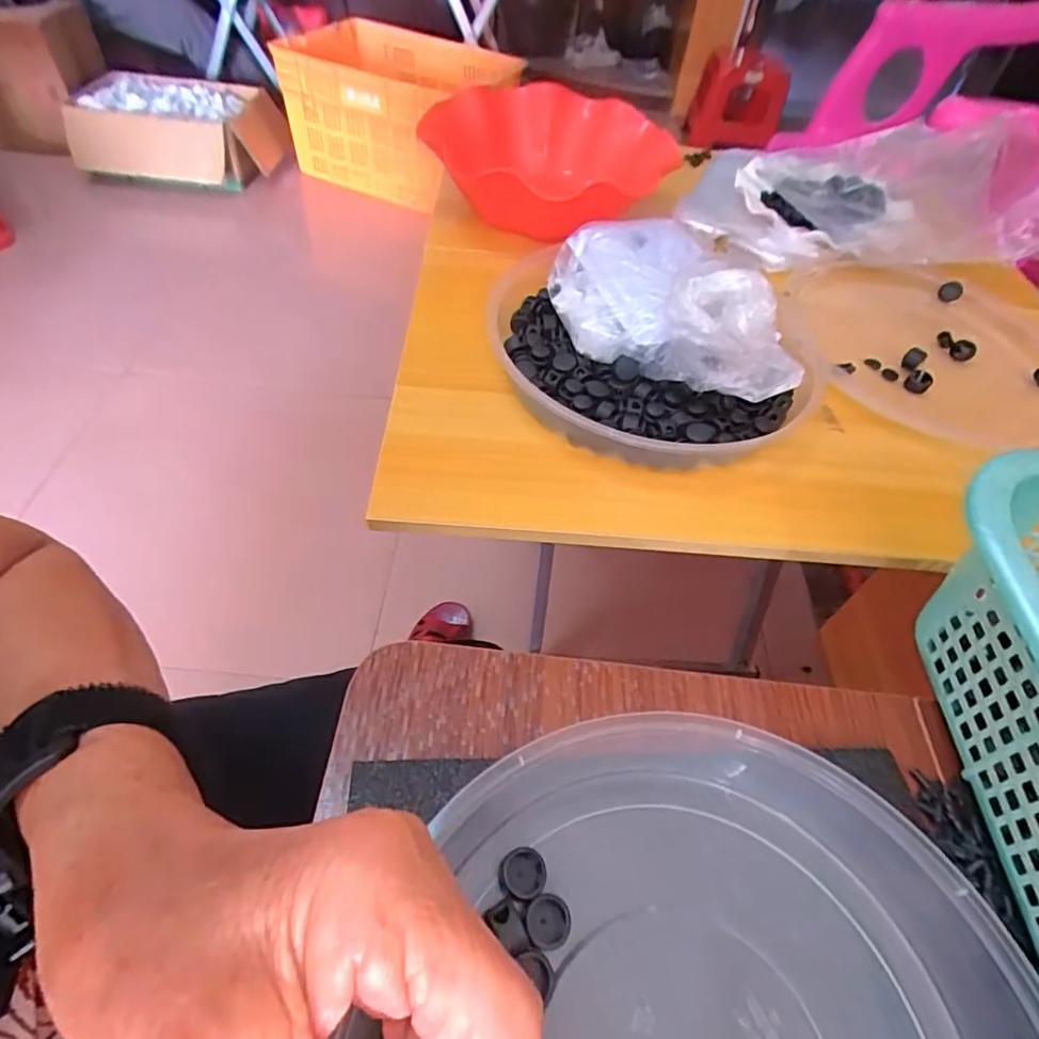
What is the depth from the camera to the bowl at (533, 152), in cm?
58.1
